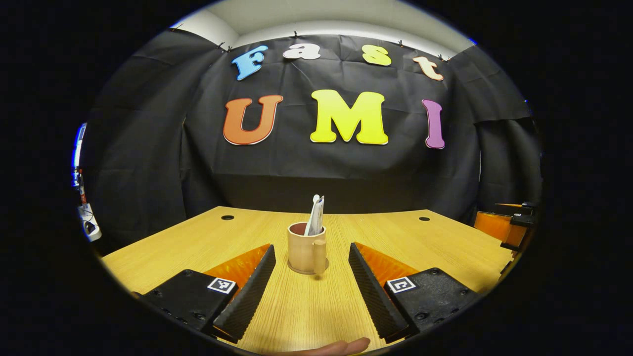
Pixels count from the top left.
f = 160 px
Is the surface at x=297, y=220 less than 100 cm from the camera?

yes

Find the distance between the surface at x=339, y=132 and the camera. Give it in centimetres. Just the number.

62.3

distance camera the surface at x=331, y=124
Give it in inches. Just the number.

24.5

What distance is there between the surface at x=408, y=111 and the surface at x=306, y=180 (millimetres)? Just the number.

624

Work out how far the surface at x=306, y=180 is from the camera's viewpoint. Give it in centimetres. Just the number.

62.8

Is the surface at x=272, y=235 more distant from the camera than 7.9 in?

yes

